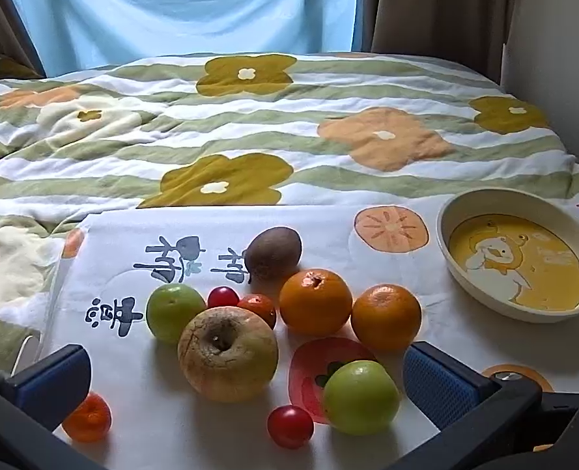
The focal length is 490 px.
What is the distance between the white cloth located at (151,412) and the spot at pixel (517,168), measured point to point (m)?
0.899 meters

In terms of depth, which comes first from the camera: the white cloth located at (151,412) or the spot at pixel (551,331)?
The white cloth located at (151,412)

i need the depth for the spot at pixel (141,327)
Answer in m.
0.409 meters

